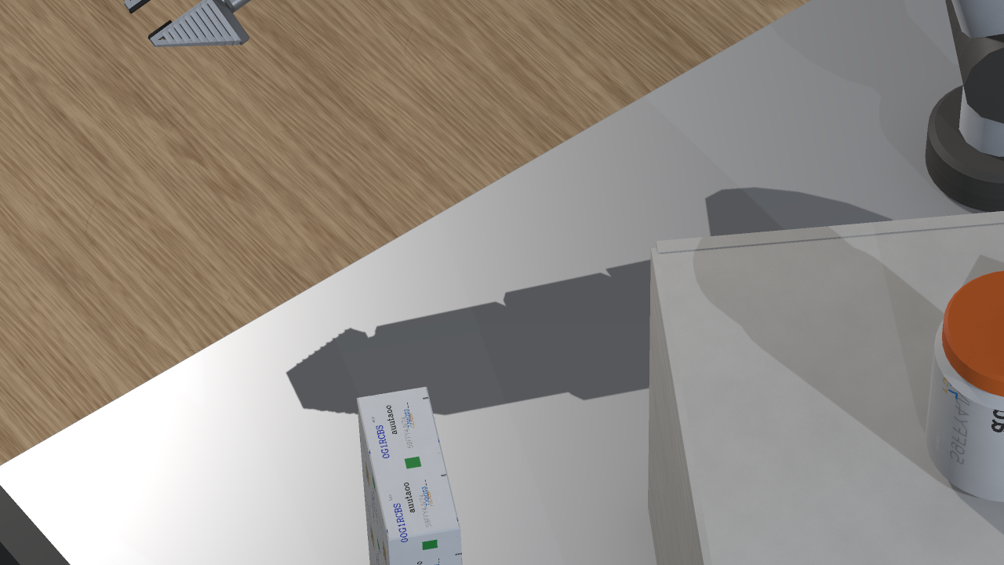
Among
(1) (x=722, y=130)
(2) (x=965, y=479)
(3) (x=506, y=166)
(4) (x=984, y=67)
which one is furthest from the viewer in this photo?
(3) (x=506, y=166)

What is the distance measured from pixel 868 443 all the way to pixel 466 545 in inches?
13.06

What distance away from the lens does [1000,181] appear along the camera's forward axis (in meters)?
2.300

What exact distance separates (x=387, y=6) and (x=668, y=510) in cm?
151.2

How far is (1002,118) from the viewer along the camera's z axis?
226.7 centimetres

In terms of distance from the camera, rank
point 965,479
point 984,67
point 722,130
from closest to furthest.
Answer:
point 965,479, point 984,67, point 722,130

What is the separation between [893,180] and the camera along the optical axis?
2.346 meters

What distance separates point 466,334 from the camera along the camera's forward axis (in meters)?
2.268

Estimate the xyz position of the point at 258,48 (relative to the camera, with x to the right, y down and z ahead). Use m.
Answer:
(-0.227, -0.218, 3.452)

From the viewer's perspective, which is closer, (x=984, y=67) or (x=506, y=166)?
(x=984, y=67)

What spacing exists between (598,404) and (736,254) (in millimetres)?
253

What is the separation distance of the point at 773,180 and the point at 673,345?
0.409 metres

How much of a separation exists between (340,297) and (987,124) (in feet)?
1.363

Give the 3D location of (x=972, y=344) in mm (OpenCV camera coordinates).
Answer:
(232, 31, 1828)

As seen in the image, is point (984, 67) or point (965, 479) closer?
point (965, 479)

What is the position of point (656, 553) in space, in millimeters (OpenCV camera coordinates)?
(90, 157, 2139)

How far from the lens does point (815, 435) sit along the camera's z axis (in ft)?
6.286

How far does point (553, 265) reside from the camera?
230.4cm

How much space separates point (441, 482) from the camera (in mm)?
1969

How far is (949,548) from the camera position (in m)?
1.865

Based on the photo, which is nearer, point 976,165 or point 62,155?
point 976,165

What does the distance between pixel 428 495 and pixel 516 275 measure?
36.0cm

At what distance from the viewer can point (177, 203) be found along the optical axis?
332.1cm
